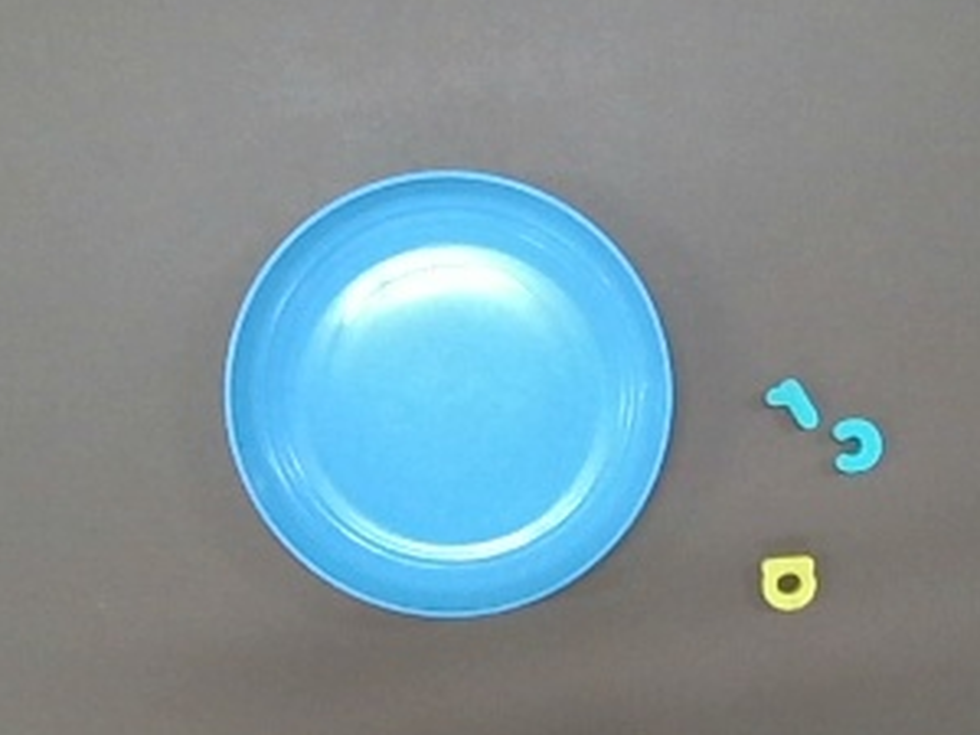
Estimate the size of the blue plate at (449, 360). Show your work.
True size ≈ 19.6 cm
Opposite edges: (227, 395), (671, 395)
Apparent size = 671 - 227 = 444 px
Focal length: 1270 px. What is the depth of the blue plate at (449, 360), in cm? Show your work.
Depth = focal length * true size / apparent size = 1270 * 19.6 / 444 = 56.1 cm
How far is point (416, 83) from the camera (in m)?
0.564
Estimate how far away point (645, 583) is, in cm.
59.2
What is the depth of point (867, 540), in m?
0.590
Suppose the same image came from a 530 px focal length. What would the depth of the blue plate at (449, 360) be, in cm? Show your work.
Depth = focal length * true size / apparent size = 530 * 19.6 / 444 = 23.4 cm
